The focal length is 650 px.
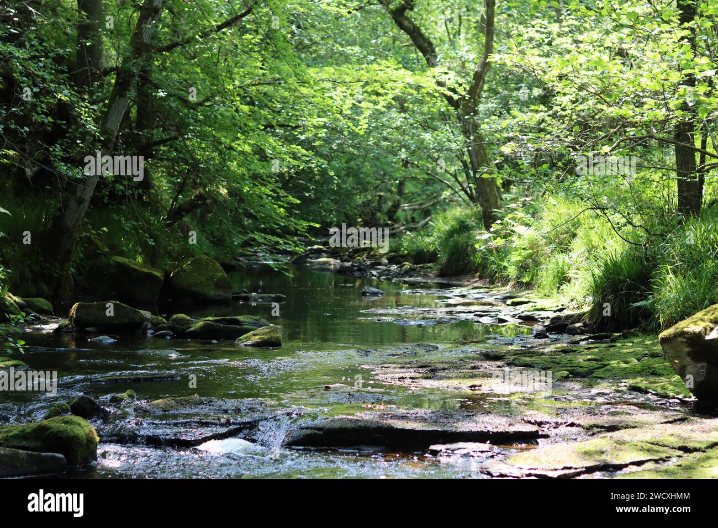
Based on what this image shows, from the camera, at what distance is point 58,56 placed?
11320 mm

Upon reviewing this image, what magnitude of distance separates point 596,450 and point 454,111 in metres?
15.5

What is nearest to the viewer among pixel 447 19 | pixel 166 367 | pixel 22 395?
pixel 22 395

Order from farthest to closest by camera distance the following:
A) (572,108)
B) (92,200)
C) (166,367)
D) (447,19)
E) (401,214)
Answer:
(401,214) → (447,19) → (92,200) → (572,108) → (166,367)

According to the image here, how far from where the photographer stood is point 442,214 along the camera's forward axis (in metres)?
23.2

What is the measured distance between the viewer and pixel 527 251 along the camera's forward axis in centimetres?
1447

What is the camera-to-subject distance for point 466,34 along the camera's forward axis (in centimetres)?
2194

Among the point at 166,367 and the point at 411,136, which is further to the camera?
the point at 411,136

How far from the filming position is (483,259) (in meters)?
17.5

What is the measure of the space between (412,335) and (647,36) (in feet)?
16.5

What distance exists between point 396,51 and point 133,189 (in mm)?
13441

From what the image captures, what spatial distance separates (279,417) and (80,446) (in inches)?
55.9

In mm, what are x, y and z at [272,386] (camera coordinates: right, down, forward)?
(-805, 1139, 6051)

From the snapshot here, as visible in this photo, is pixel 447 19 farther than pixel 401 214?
No

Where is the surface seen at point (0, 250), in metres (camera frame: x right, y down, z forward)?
(-5.70, -0.21, 10.33)

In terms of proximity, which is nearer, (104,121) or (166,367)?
(166,367)

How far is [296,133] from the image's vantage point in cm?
1564

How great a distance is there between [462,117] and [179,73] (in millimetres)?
8773

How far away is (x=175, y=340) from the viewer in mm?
8906

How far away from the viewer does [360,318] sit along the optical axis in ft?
38.1

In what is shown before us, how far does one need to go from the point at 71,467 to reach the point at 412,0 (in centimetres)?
1689

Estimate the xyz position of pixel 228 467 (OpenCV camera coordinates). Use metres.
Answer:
(-0.80, 1.25, 3.98)

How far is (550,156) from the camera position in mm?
9633
